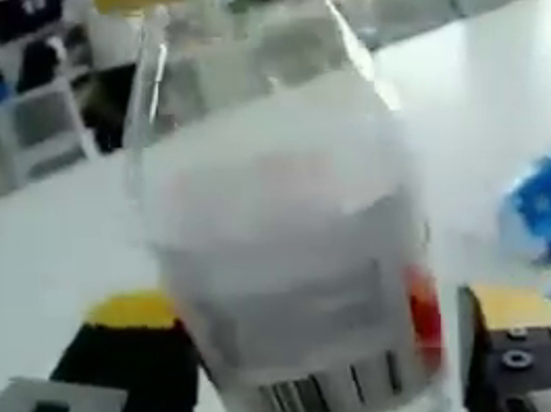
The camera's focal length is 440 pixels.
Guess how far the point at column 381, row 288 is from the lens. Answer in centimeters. 7.9 cm
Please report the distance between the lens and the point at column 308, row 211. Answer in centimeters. 7.4 cm
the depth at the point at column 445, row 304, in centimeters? 30.7 cm
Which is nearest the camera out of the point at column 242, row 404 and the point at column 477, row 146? The point at column 242, row 404
